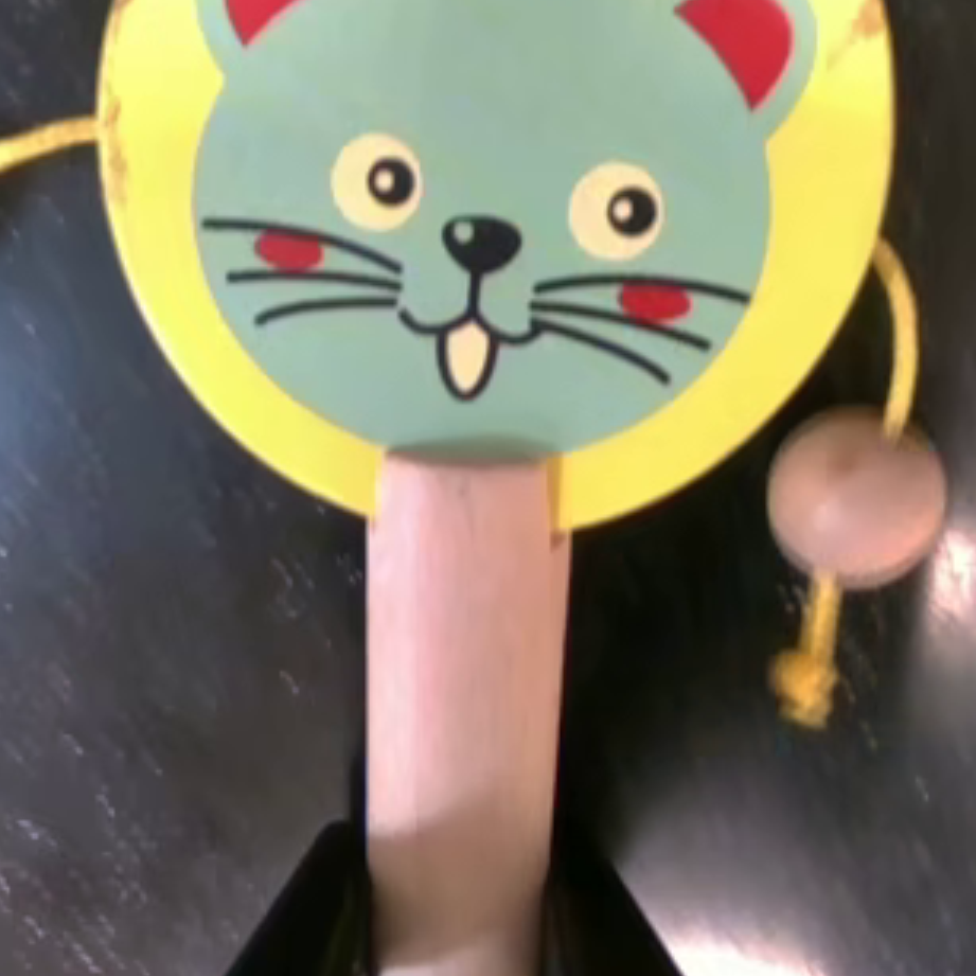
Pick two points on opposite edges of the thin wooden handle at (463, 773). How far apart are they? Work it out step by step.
True span ≈ 1.4 cm
Edge pixels: (366, 772), (553, 775)
Span in pixels = √((553 - 366)² + (775 - 772)²) = 187 px
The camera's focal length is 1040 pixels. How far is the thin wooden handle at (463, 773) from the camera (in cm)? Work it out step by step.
Depth = focal length × true span / span in pixels = 1040 × 1.4 / 187 = 7.8 cm
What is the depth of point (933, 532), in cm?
7.6
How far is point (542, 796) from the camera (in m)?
0.079
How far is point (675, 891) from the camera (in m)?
0.096
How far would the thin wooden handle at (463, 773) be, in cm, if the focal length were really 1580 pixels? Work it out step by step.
Depth = focal length × true span / span in pixels = 1580 × 1.4 / 187 = 11.8 cm
